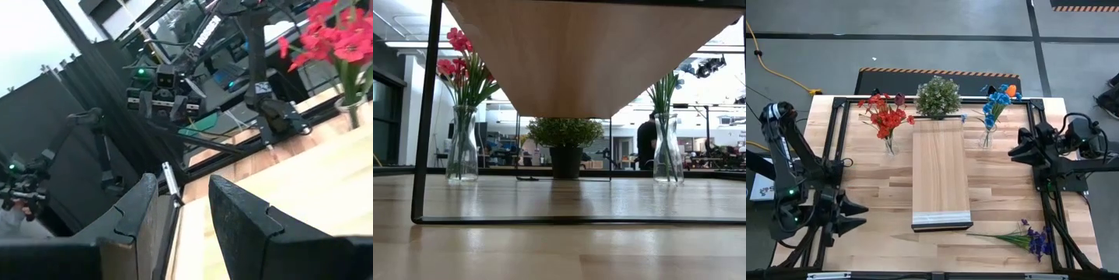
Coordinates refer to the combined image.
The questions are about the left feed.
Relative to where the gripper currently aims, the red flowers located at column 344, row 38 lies 24 cm to the right and 7 cm up.
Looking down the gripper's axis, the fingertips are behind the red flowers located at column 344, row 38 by 27 cm.
